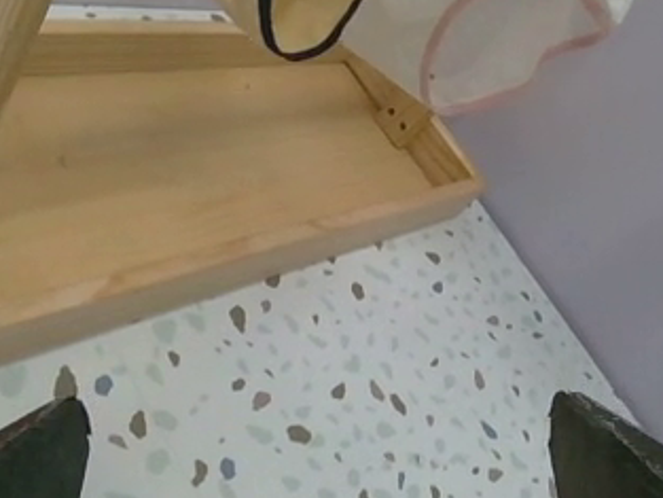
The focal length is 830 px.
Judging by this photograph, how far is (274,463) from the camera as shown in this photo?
58.6 centimetres

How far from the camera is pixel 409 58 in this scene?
61.9cm

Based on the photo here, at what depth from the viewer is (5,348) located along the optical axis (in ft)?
1.628

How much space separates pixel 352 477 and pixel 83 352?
218 millimetres

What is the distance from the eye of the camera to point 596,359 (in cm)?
91.8

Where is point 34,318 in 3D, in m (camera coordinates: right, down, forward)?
(-0.173, 0.041, 0.488)

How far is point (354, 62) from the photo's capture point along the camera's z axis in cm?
95.7

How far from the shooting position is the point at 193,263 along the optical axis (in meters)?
0.583

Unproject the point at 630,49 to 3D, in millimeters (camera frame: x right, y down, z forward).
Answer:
(304, -202, 830)

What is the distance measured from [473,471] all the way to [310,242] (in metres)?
0.240

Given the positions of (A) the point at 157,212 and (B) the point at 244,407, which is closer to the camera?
(B) the point at 244,407

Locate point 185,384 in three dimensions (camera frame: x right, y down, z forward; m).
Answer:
(-0.102, 0.096, 0.584)

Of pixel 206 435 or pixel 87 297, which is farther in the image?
pixel 206 435

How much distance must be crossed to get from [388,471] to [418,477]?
0.097 ft

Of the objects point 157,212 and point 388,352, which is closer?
point 157,212

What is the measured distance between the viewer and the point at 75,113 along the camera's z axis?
66.7 cm

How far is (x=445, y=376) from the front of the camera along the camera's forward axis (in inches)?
29.57

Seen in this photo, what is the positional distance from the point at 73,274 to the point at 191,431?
135mm

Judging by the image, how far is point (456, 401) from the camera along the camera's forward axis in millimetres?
739

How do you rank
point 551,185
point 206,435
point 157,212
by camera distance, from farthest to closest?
point 551,185, point 157,212, point 206,435

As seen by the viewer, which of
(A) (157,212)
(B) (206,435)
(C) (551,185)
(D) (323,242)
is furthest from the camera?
(C) (551,185)

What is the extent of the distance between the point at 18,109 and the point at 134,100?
0.355ft

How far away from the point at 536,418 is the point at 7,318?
513 millimetres
